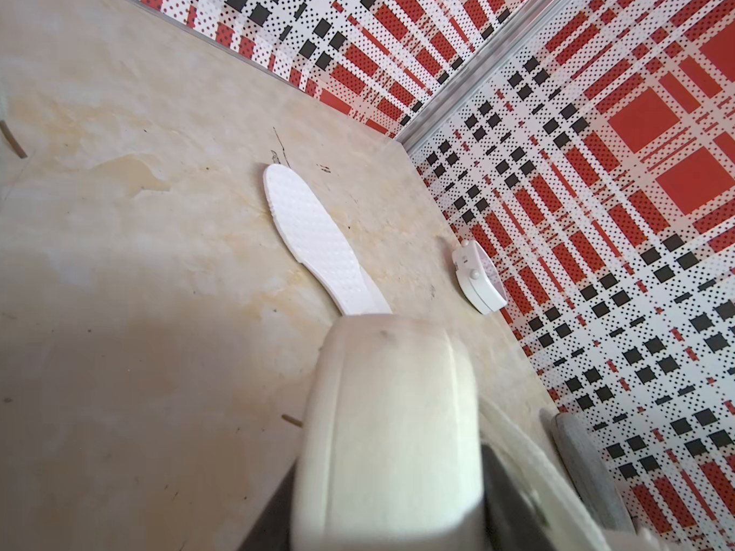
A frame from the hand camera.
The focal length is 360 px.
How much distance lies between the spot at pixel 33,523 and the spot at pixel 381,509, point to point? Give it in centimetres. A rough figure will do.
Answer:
about 14 centimetres
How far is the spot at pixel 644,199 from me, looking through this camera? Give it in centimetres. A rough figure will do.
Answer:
about 53 centimetres
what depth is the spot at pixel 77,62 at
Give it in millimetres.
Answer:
about 257 millimetres
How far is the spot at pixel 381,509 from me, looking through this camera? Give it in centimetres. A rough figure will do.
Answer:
about 7 centimetres
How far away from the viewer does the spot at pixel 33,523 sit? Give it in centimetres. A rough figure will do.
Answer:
about 14 centimetres
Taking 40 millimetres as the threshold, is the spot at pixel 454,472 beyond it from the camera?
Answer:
yes
